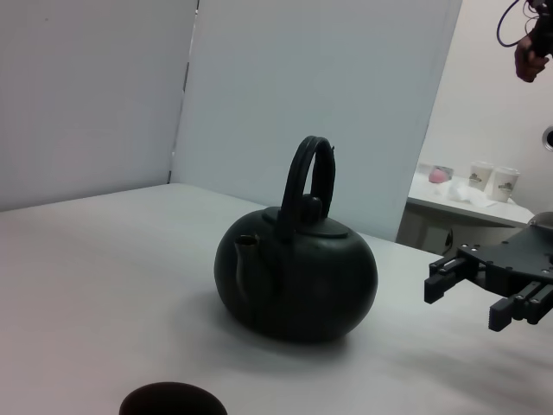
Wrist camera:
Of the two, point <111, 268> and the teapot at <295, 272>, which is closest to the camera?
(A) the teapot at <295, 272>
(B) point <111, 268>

A

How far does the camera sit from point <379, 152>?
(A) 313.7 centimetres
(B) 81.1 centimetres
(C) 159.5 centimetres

B

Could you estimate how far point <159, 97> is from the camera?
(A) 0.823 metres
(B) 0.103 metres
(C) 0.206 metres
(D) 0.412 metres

A

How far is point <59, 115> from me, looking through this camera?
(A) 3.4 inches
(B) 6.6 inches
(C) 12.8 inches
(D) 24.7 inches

D

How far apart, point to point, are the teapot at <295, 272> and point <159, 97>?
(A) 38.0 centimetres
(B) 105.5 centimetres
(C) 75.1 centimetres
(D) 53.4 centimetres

D

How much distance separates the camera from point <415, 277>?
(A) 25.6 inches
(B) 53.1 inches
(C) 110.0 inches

A

